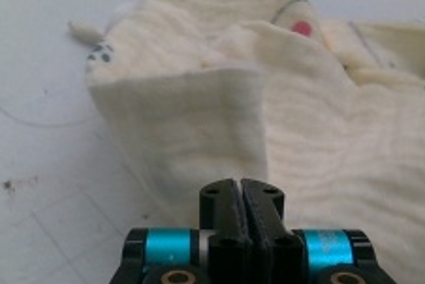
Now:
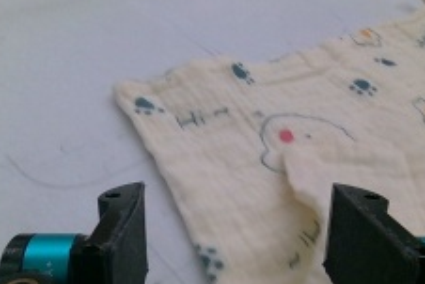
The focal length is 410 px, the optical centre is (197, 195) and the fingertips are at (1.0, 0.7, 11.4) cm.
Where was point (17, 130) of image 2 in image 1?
out of view
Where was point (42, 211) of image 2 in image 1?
[27, 148]
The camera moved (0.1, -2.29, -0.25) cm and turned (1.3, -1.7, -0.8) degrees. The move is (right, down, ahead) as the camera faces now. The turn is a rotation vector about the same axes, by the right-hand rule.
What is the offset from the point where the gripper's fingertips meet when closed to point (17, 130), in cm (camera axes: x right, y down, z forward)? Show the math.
Same point in image 1: out of view, so can't triangulate
Estimated depth ≈ 20.1 cm
Right of the camera = (x − centre x) × depth / focal length = (17 − 197) × 20.1 / 410 = -8.8 cm
Down from the camera = (y − centre y) × depth / focal length = (130 − 195) × 20.1 / 410 = -3.2 cm
From the fingertips = (right, down, depth) − fingertips = (-8.8, -3.2, 20.1) − (1.0, 0.7, 11.4) = (-9.8, -3.9, 8.7) cm
If I closed now, would that point be between the fingertips? no
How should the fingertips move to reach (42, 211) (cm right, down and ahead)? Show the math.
Same point in image 1: (27, 148)
Lens distortion: small
With the camera's turn undone = (27, 148) rotated by (-1.3, 1.7, 0.8) degrees = (42, 156)
Disparity in y = 156 − 211 = -55 px
Pixels from centre = 156 − 195 = -39 px
Depth = (focal length × move down − pixels from centre × move ahead) / disparity = (410 × (-2.29) − (-39) × (-0.25)) / (-55) = (-938.9 − 9.75) / (-55) = -948.65 / (-55) = 17.2 cm
Right of the camera = (x − centre x) × depth / focal length = (42 − 197) × 17.2 / 410 = -6.5 cm
Down from the camera = (y − centre y) × depth / focal length = (211 − 195) × 17.2 / 410 = 0.7 cm
From the fingertips = (right, down, depth) − fingertips = (-6.5, 0.7, 17.2) − (1.0, 0.7, 11.4) = (-7.5, 0.0, 5.8) cm
If I closed now, would that point be between the fingertips? no
